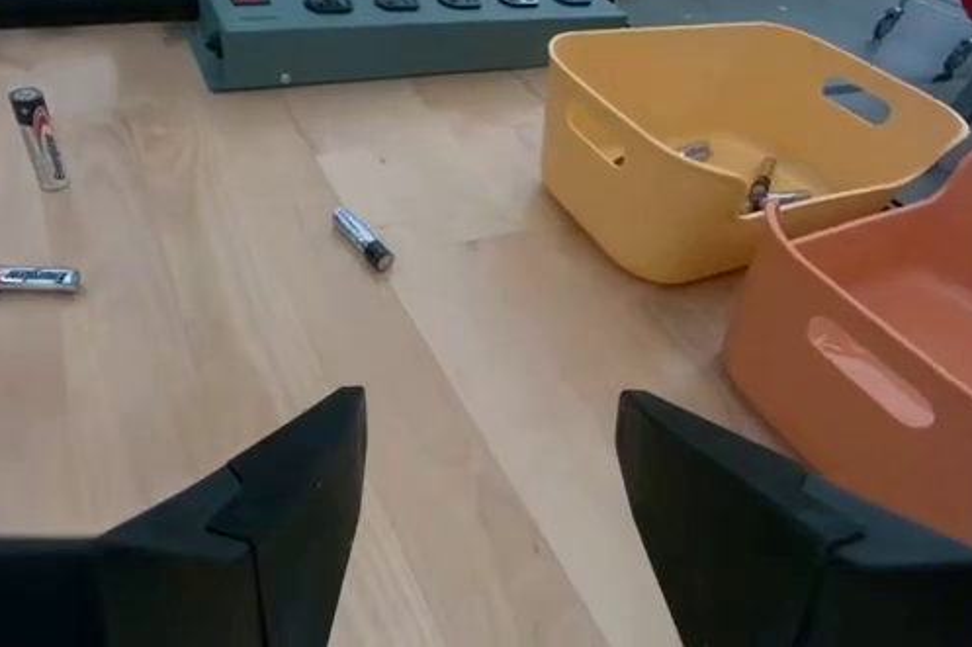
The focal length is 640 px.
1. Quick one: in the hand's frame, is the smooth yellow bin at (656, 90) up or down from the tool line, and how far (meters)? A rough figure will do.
Up by 0.04 m
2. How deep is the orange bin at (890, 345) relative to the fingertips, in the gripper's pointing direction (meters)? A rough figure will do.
0.08 m
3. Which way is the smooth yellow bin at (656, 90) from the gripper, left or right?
Right
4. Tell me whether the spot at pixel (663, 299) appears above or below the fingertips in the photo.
Above
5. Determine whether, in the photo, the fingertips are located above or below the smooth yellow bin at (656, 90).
Below
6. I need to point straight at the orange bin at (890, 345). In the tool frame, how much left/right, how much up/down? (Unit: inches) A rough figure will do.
Right by 5 in and down by 1 in
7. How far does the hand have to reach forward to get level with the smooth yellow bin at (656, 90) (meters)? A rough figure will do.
0.32 m
